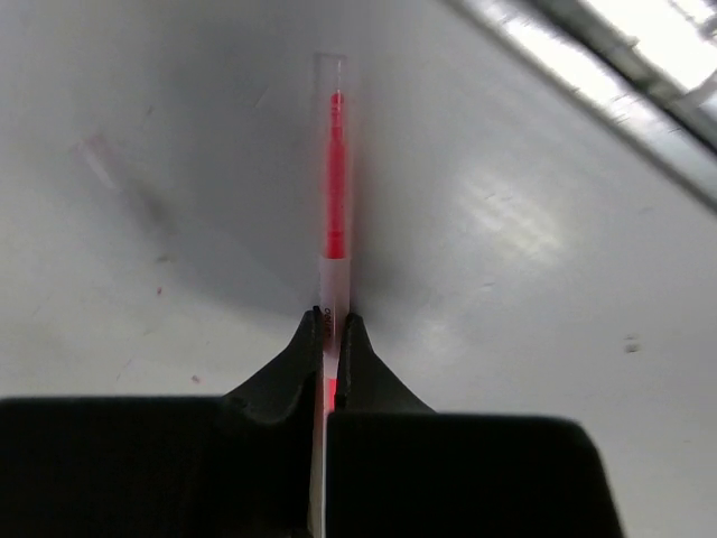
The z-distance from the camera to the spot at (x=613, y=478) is 182 millimetres.
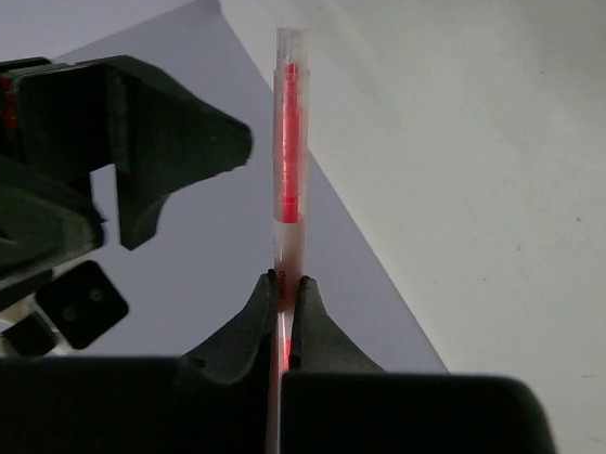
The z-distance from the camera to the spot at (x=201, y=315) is 654 millimetres.
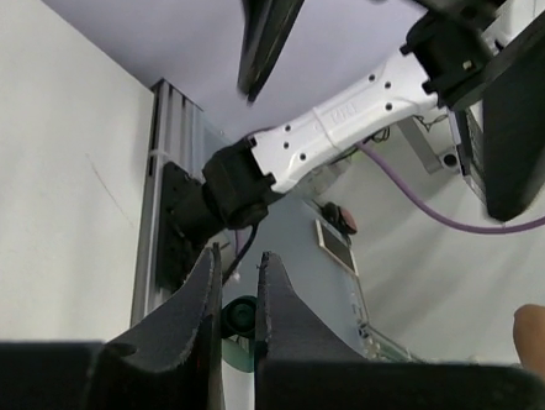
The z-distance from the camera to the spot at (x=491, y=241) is 1384 millimetres.
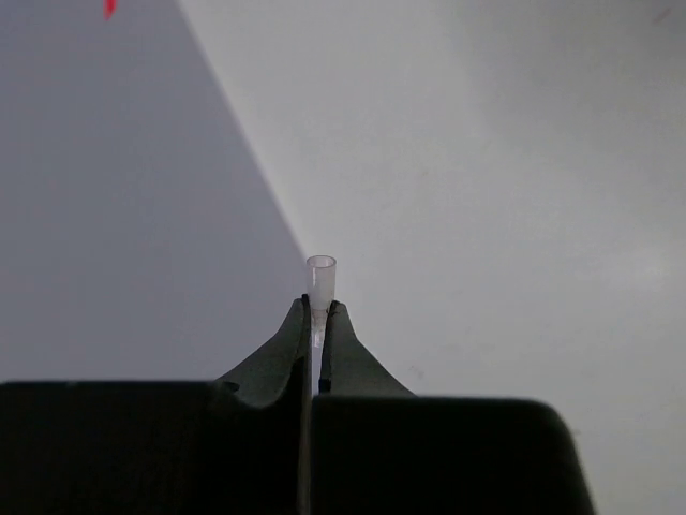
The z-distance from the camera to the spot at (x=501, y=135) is 297 millimetres.
